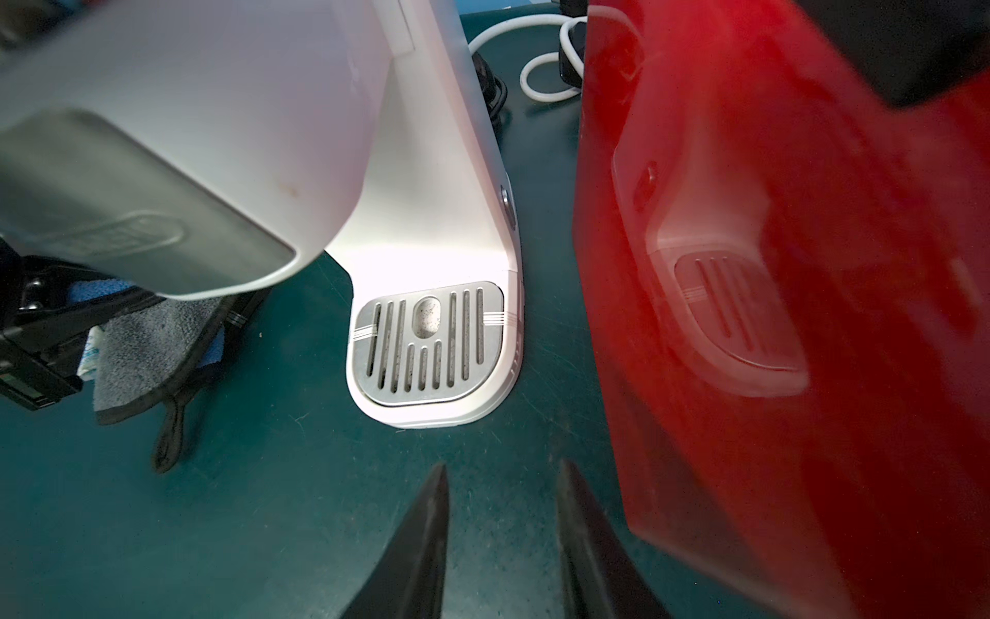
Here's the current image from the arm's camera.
> What lateral correction lines the TCP up with the drip grille at (427,343)?
1) right 43 millimetres 2) left 43 millimetres
2
> Measured only along the gripper's pointing direction, how far away from the fingertips is the drip grille at (427,343)?
1) 48 millimetres 2) 78 millimetres 3) 30 millimetres 4) 125 millimetres
4
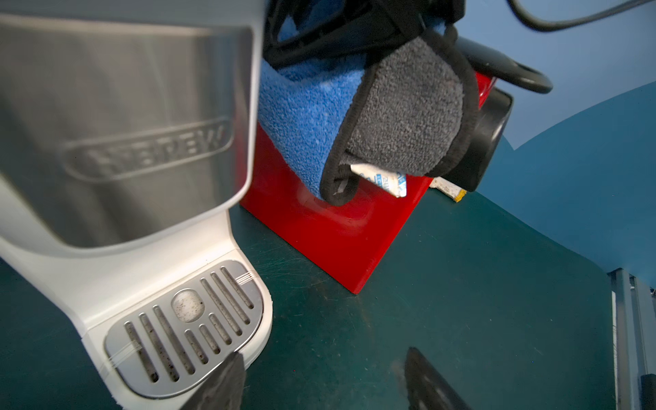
> What lateral correction lines the TCP up with the blue cloth at (305,117) (millimeters)? A rough figure will do.
Left 11 millimetres.
> Measured only along the gripper's pointing direction, how far away from the fingertips is the blue cloth at (305,117)?
1) 115 millimetres 2) 68 millimetres
2
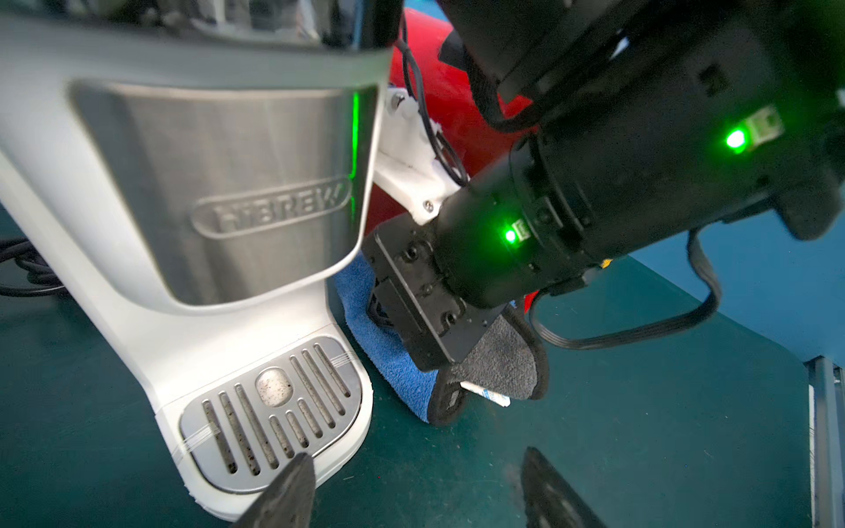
> What lateral correction lines the TCP up with the grille at (274,412)?
1) left 85 millimetres 2) right 85 millimetres
1
> Measured only along the gripper's pointing direction, how far away from the fingertips is the grille at (274,412)?
1) 144 millimetres 2) 90 millimetres 3) 230 millimetres 4) 56 millimetres
4
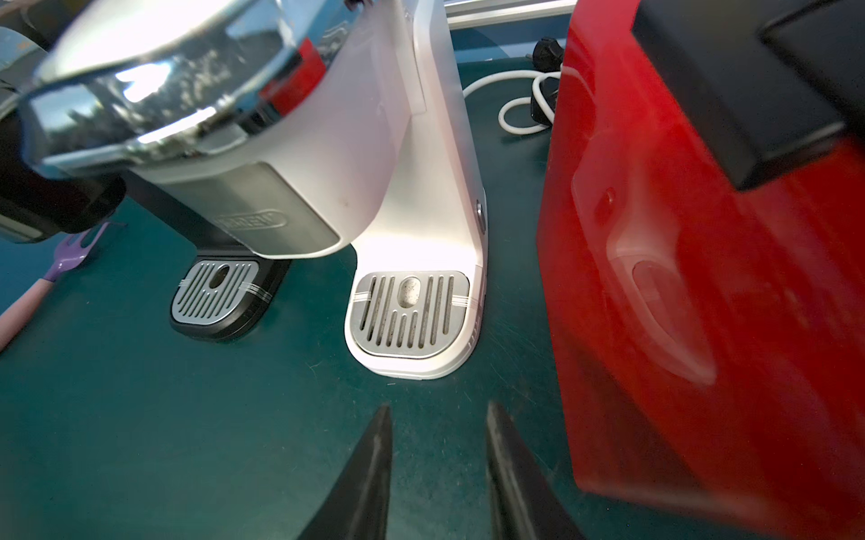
> Measured only along the gripper's pointing direction, how far away from the fingertips is the coffee machine at (435,196)?
1) 154 millimetres 2) 1011 millimetres 3) 288 millimetres 4) 540 millimetres
1
